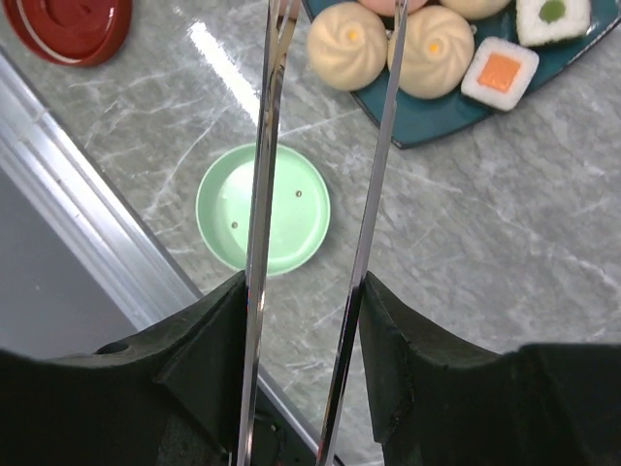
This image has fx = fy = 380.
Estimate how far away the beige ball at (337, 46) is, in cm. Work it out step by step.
Real size ≈ 5.6 cm
Endpoints: (307, 46), (386, 46)
Size in the image = 386 − 307 = 79 px
Depth = focal length × real size / size in the image = 380 × 5.6 / 79 = 26.9 cm
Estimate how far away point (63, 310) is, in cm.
43.9
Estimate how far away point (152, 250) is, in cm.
39.4
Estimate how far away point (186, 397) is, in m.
0.077
